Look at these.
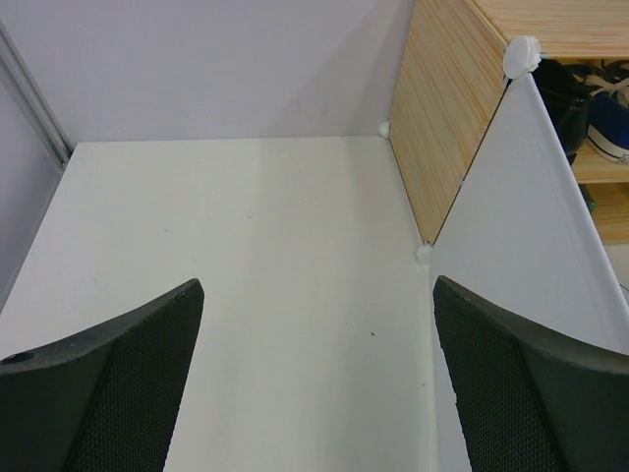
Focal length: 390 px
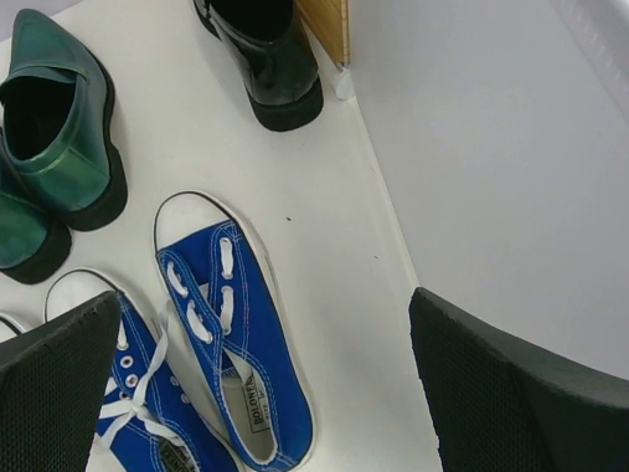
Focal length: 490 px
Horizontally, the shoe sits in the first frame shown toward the right.
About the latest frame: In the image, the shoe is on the left.
